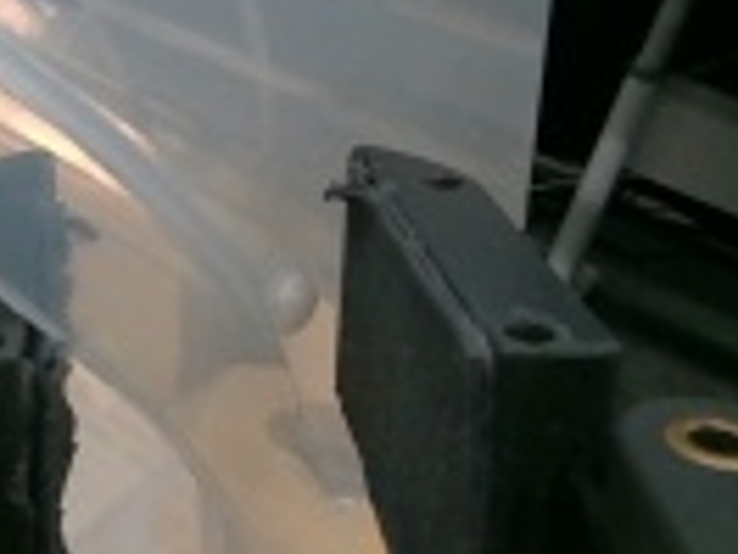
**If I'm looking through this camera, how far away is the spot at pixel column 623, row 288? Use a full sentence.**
The range from the camera to the spot at pixel column 623, row 288 is 195.3 centimetres.

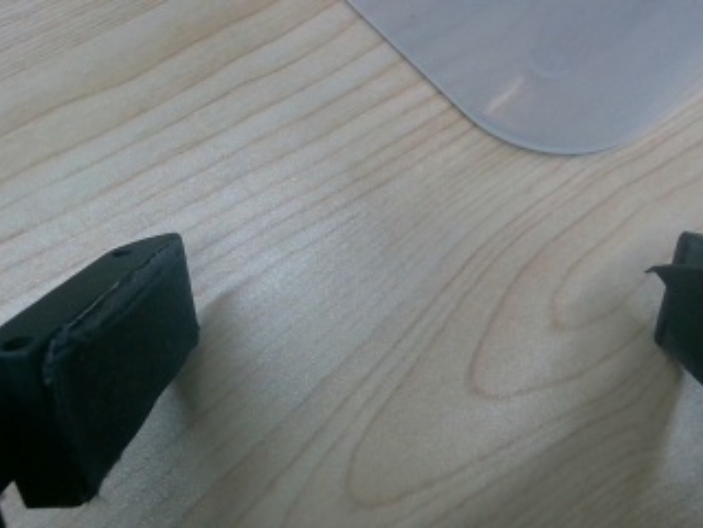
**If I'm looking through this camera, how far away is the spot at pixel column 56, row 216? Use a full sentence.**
The range from the camera to the spot at pixel column 56, row 216 is 11.4 centimetres.

